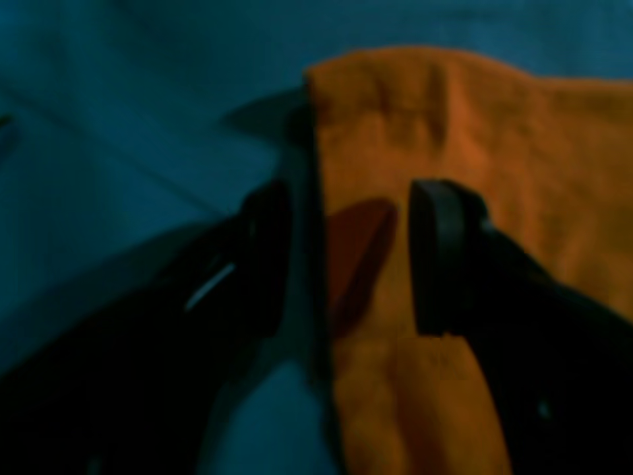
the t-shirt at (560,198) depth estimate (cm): 13
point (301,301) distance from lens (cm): 13
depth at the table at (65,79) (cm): 12
